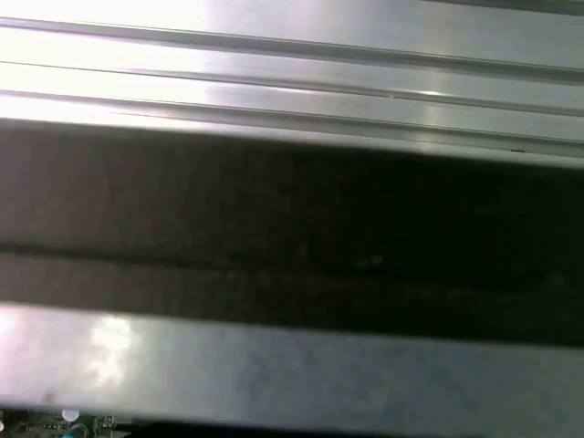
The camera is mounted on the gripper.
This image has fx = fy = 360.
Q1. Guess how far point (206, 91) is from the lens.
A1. Approximately 197 millimetres

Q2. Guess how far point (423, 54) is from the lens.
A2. Approximately 198 millimetres

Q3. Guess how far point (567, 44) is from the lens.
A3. Approximately 200 millimetres

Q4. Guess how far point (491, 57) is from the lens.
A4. Approximately 199 millimetres

